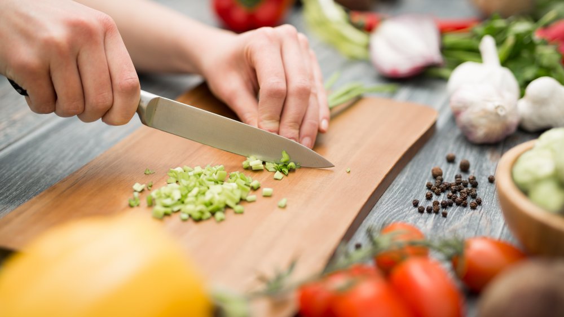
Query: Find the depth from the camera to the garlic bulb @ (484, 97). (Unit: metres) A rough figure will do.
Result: Around 0.61 m.
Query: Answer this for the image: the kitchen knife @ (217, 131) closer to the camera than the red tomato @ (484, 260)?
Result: no
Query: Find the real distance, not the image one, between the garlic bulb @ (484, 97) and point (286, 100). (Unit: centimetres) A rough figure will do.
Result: Close to 16 cm.
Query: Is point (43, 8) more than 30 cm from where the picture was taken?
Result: yes
